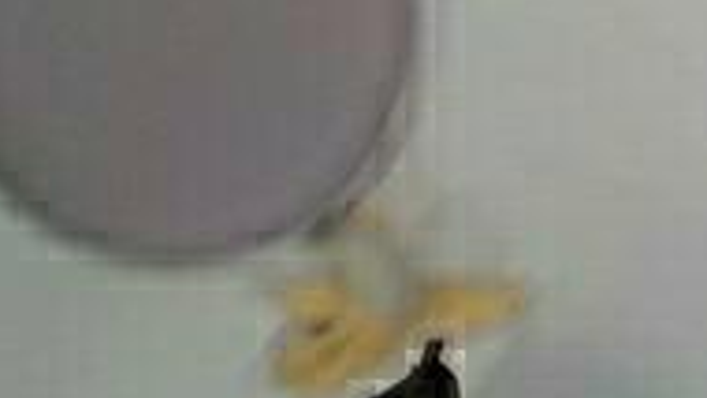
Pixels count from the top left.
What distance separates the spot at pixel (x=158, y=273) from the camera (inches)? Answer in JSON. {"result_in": 21.4}
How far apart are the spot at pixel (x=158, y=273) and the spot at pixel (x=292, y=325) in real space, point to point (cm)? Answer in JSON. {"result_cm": 6.6}
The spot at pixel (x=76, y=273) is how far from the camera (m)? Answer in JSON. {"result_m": 0.544}
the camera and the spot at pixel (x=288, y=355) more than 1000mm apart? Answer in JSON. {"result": false}
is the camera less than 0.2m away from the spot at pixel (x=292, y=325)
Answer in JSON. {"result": false}
